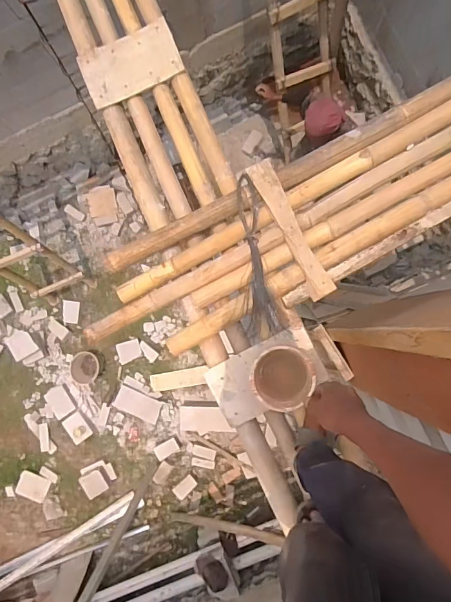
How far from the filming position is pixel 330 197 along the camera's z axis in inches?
43.26

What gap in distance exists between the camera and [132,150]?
1.21 m

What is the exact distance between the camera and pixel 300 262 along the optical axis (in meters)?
1.08

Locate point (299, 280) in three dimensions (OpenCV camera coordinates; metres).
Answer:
(0.198, -0.054, 1.089)

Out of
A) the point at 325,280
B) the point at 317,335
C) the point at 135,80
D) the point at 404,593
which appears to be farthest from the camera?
the point at 317,335

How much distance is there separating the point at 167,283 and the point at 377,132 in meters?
0.69

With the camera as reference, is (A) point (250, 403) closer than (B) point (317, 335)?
Yes

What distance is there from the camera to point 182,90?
1.19m

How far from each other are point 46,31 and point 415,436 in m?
2.22

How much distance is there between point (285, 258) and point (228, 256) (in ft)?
0.52

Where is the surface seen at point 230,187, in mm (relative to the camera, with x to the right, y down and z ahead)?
(14, -321, 1160)

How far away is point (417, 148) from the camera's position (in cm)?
106.9

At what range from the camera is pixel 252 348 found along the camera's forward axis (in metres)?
1.15

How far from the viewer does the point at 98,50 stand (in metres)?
1.19

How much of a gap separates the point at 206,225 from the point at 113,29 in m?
0.67

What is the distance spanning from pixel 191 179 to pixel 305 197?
347 mm

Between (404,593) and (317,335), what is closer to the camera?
(404,593)

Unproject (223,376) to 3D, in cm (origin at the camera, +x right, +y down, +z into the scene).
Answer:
(-0.5, 21.2, 114.1)

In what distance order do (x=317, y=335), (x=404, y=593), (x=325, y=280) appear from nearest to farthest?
1. (x=404, y=593)
2. (x=325, y=280)
3. (x=317, y=335)

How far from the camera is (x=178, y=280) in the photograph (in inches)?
43.97

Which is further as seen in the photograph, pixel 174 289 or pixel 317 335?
pixel 317 335

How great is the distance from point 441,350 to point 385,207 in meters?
0.46

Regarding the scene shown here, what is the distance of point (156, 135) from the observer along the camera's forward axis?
1.21 metres
